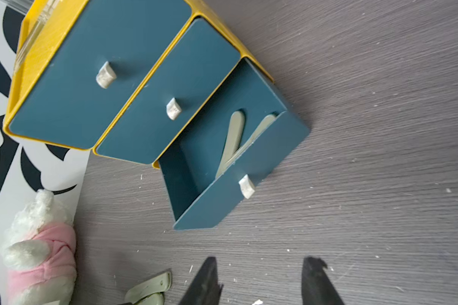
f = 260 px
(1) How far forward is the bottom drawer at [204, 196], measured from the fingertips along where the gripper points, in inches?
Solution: 6.3 in.
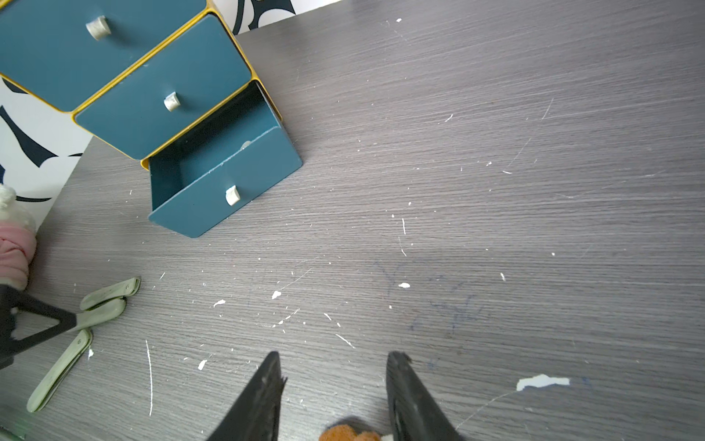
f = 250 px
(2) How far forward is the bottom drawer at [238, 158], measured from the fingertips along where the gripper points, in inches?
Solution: 8.7 in.
